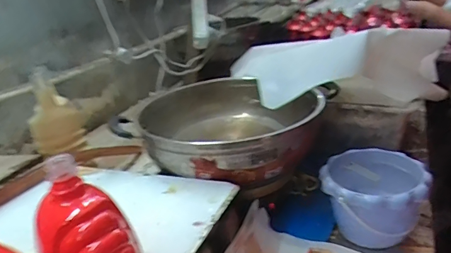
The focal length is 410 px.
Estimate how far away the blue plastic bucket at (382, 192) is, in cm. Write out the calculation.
Endpoints: (319, 178), (431, 178)
True size ≈ 18.3 cm
Size in the image = 431 - 319 = 112 px
Depth = focal length × true size / size in the image = 410 × 18.3 / 112 = 67.0 cm
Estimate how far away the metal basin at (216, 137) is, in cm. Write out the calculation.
Endpoints: (113, 117), (311, 147)
True size ≈ 36.5 cm
Size in the image = √((311 - 113)² + (147 - 117)²) = 200 px
Depth = focal length × true size / size in the image = 410 × 36.5 / 200 = 74.8 cm
